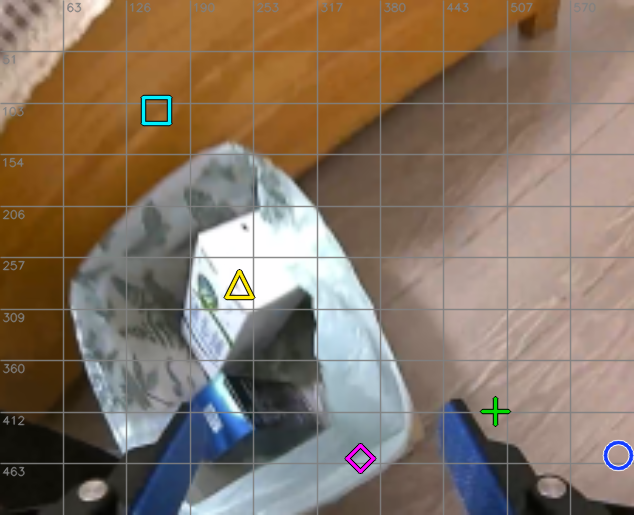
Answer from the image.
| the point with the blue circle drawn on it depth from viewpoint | 30.7 centimeters |
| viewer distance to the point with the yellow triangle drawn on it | 29.3 centimeters |
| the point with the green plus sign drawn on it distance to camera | 37.6 centimeters |
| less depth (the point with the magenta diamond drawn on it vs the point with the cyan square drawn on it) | the point with the magenta diamond drawn on it |
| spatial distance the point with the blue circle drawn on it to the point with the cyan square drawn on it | 55.7 centimeters |
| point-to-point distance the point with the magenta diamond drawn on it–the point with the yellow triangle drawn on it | 14.8 centimeters |
